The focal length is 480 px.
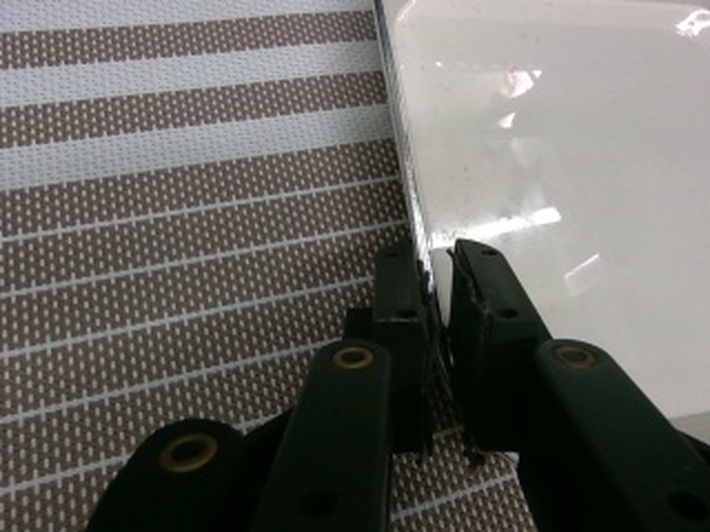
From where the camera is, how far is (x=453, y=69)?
0.130 metres

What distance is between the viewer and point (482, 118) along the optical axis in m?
0.125

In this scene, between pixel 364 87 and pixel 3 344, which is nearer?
pixel 3 344

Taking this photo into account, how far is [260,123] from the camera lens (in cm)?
12.5

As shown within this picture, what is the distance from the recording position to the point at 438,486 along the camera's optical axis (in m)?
0.098

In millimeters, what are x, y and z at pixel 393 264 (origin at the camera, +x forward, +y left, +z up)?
(89, -7, 0)

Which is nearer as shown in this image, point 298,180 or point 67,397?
point 67,397

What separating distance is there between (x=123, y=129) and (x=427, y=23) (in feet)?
0.282

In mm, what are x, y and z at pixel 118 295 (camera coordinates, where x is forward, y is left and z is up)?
(104, 49, -6)

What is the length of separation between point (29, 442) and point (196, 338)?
34mm

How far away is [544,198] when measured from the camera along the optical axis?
4.65 inches

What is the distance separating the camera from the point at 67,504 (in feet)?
0.296

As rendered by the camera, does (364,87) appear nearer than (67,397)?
No

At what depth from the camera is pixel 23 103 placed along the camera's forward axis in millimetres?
118

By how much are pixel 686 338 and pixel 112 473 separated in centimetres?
12.8

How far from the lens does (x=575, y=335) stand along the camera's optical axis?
103 mm

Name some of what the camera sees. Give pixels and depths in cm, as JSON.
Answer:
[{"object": "striped placemat", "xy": [140, 222], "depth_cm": 11.1}, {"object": "white square plate", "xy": [609, 200], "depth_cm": 12.2}]

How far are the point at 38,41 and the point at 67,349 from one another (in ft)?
0.263
